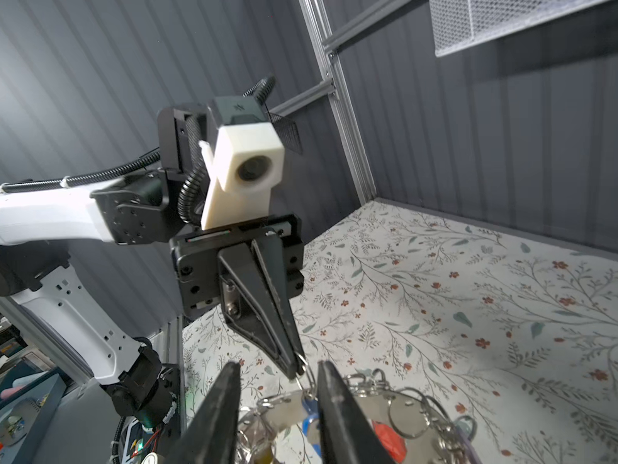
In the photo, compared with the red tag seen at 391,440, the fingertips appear higher.
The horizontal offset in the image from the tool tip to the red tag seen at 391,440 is 0.044m to the right.
